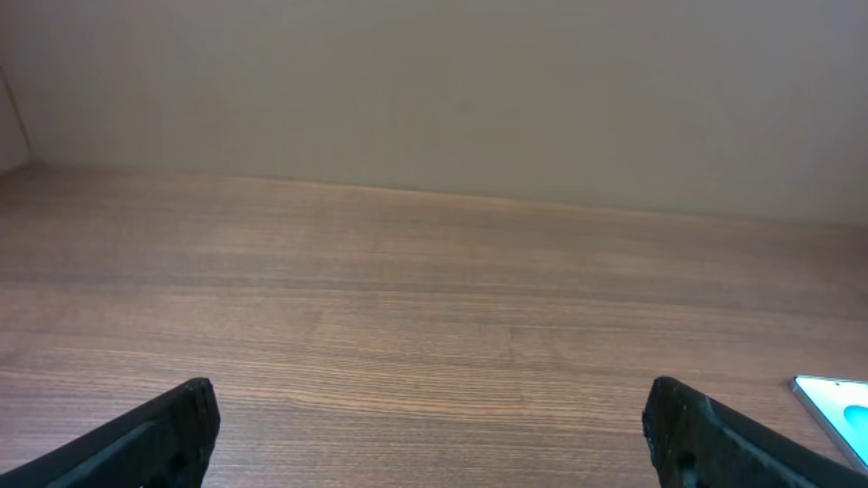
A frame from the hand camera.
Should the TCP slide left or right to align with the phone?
right

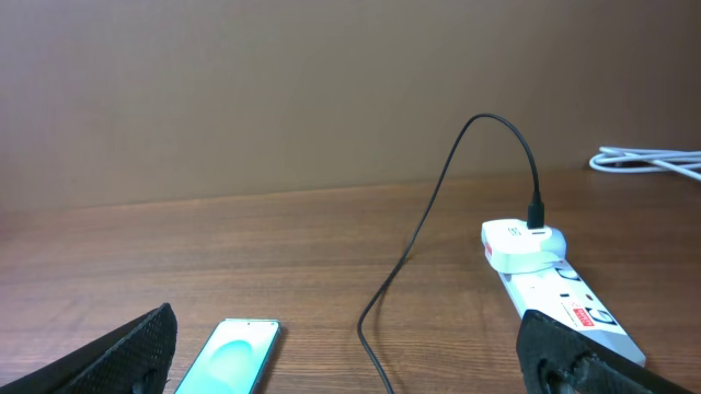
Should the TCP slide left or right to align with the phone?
left

